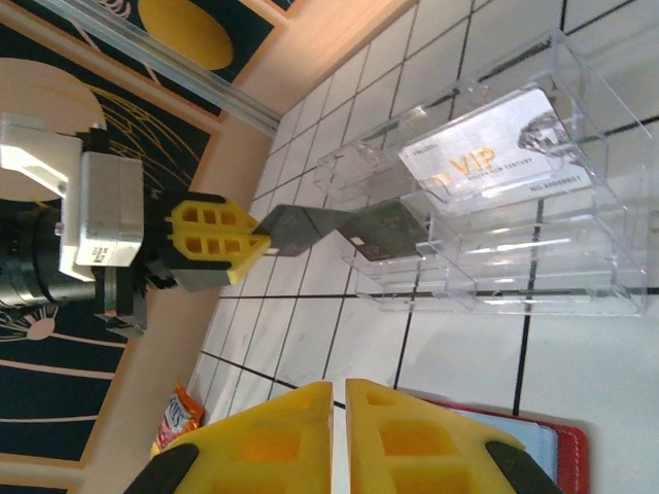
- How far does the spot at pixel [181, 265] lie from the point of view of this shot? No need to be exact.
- It's about 23cm away.
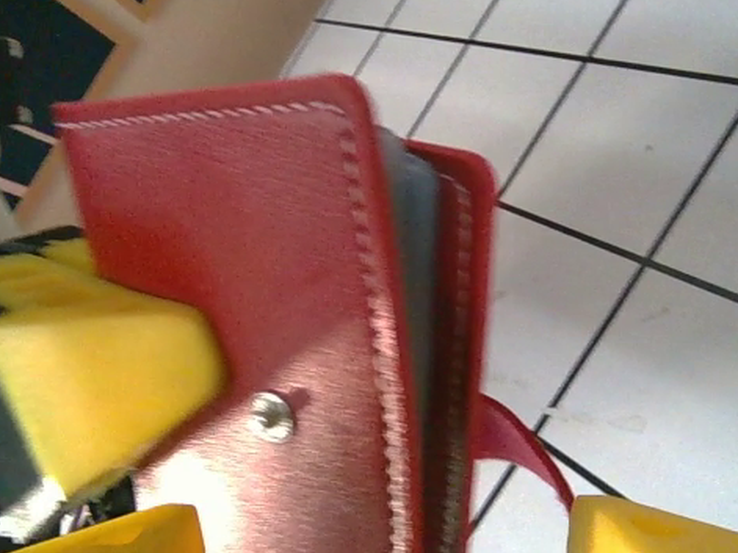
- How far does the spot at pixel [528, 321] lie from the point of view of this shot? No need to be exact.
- It's about 32cm away.
